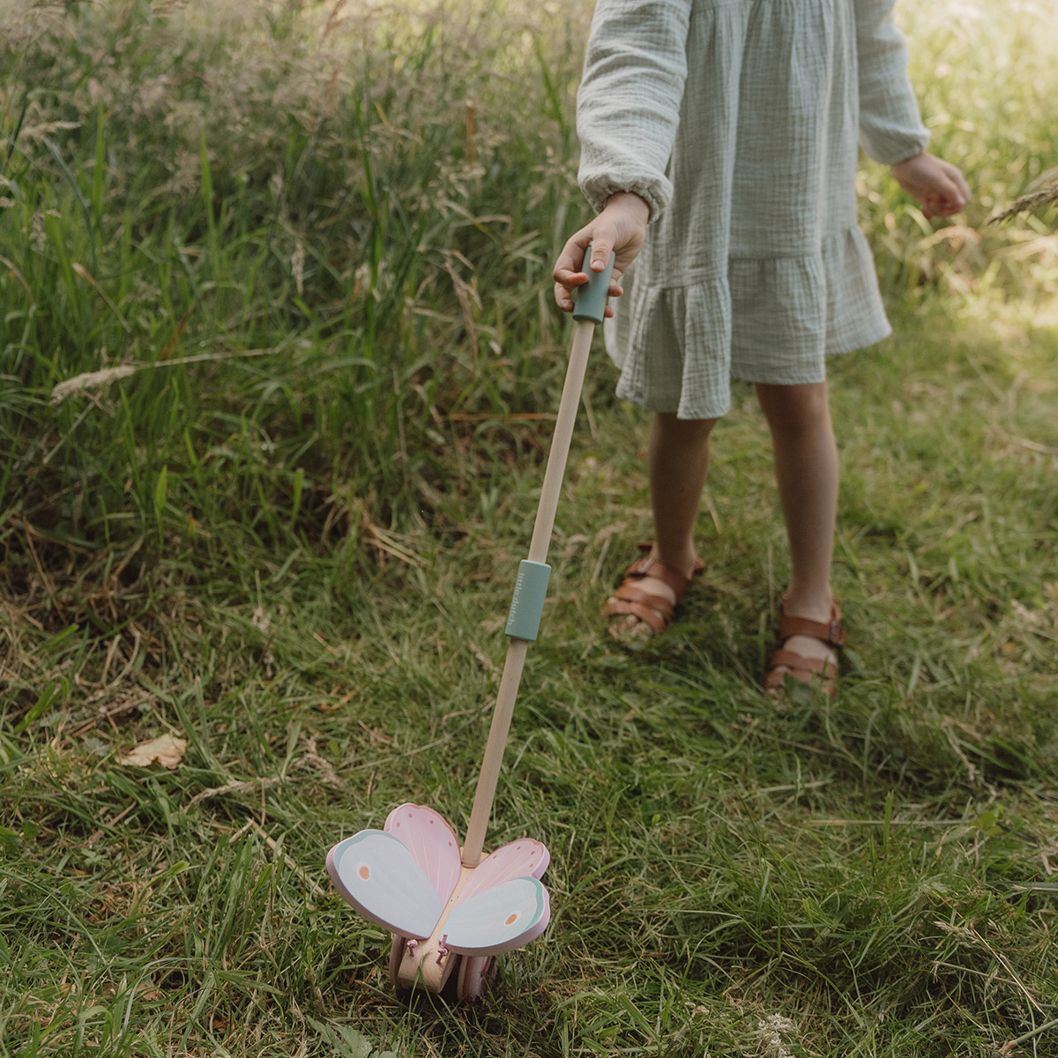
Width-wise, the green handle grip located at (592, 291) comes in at 23 mm.
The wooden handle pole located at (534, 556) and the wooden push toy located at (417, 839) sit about 243 mm from each other.
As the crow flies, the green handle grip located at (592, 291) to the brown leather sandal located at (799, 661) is 559 mm.
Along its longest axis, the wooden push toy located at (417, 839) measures 557 mm.
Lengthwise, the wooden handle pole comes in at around 427 mm.
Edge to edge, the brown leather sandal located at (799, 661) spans 68 mm.
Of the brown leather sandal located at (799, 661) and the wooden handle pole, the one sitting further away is the brown leather sandal.
